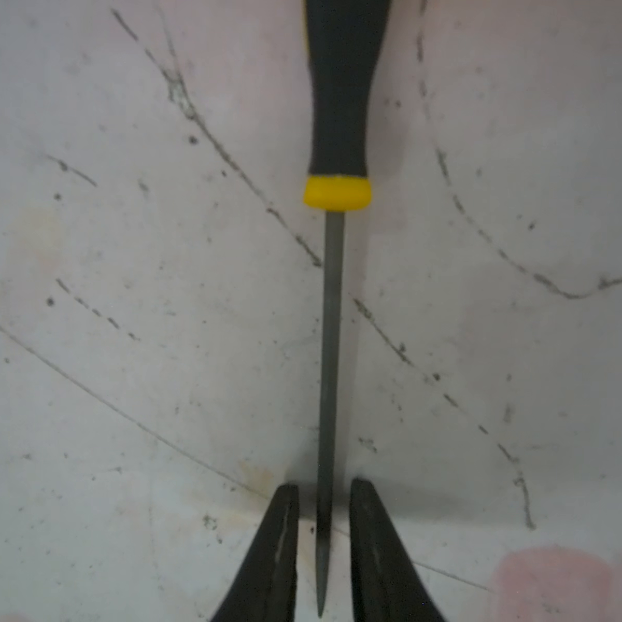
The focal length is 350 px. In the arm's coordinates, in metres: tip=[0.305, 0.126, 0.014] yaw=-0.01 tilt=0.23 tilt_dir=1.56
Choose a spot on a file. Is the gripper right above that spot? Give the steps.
File: pixel (334, 323)
Where the gripper would land: (322, 503)
Gap right in the image ≈ 0.003 m
Gap up in the image ≈ 0.048 m
Image right, in the arm's axes = (cos(yaw), sin(yaw)) = (cos(-0.01), sin(-0.01)) = (1.000, -0.010)
Image up, in the arm's axes = (-sin(yaw), cos(yaw)) = (0.010, 1.000)
Move = gap right × image right + gap up × image up = 0.003 × (1.000, -0.010) + 0.048 × (0.010, 1.000) = (0.003, 0.048) m
Target = tip + move = (0.305, 0.126) + (0.003, 0.048) = (0.308, 0.174) m
Distance to move = √(0.003² + 0.048²) = 0.048 m
Lined up (within 0.02 m)? 0.048 ≥ 0.02, so no
